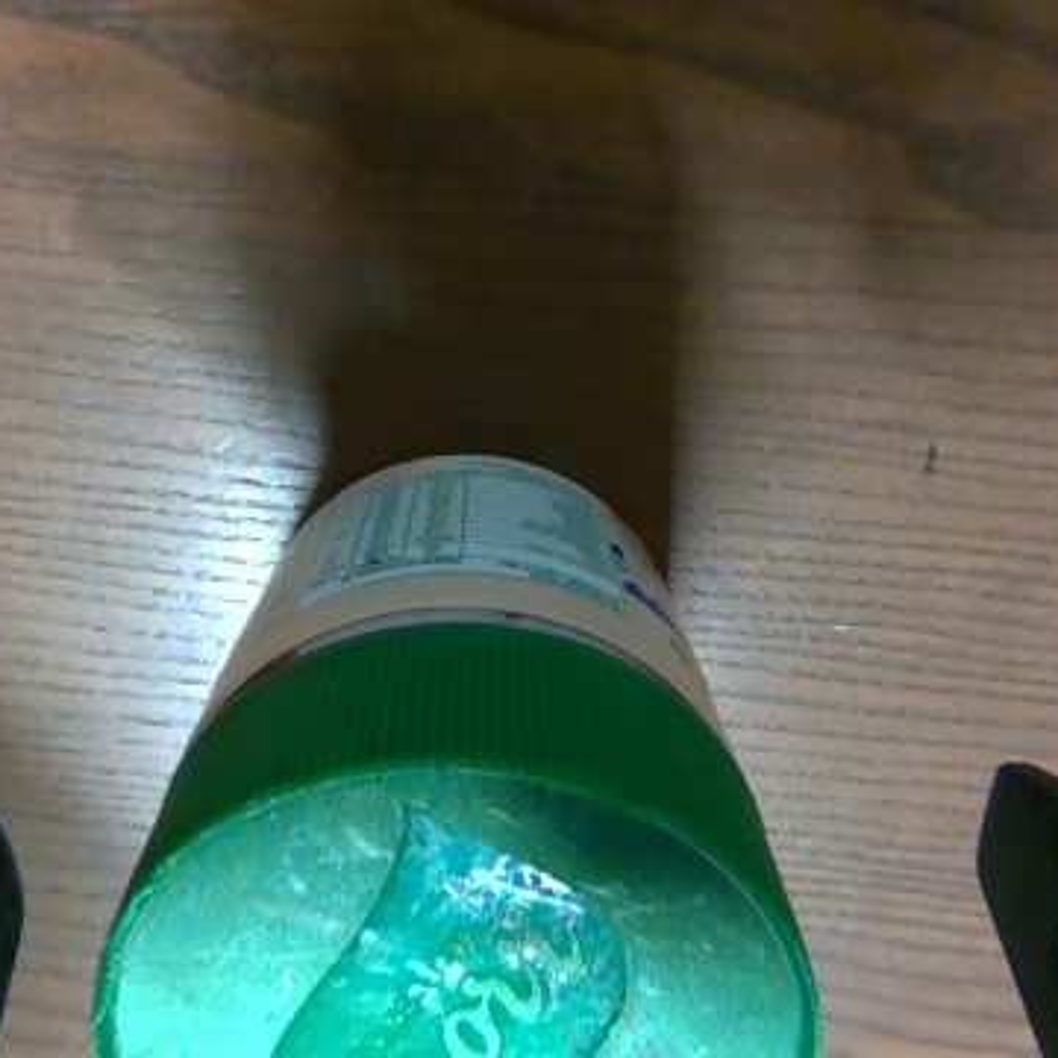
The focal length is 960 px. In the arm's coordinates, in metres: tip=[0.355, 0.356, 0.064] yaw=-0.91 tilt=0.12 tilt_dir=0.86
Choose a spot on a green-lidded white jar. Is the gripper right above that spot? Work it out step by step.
Green-lidded white jar: pixel (459, 868)
Where the gripper would land: (471, 875)
Error right in the picture ≈ 0.000 m
Error up in the picture ≈ 0.011 m
Picture right, in the arm's axes = (cos(yaw), sin(yaw)) = (cos(-0.91), sin(-0.91)) = (0.614, -0.790)
Picture up, in the arm's axes = (-sin(yaw), cos(yaw)) = (0.790, 0.614)
Move = error right · picture right + error up · picture up = 0.000 · (0.614, -0.790) + 0.011 · (0.790, 0.614) = (0.009, 0.007) m
Target = tip + move = (0.355, 0.356) + (0.009, 0.007) = (0.364, 0.363) m
Distance to move = √(0.009² + 0.007²) = 0.011 m
Lined up (within 0.02 m)? 0.011 < 0.02, so yes
